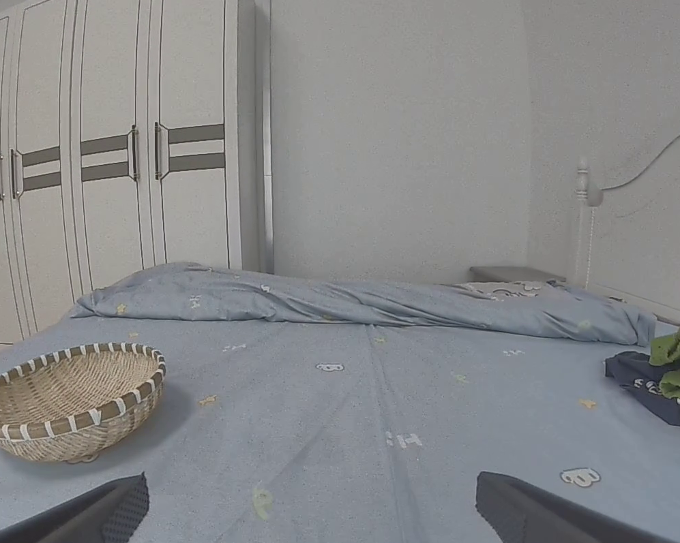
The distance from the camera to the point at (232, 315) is 0.93 meters.
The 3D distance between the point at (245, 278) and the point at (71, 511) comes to 1.09 meters.
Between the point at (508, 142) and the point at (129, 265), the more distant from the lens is the point at (508, 142).
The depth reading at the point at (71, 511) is 0.05 meters.
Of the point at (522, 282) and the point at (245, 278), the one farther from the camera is the point at (522, 282).
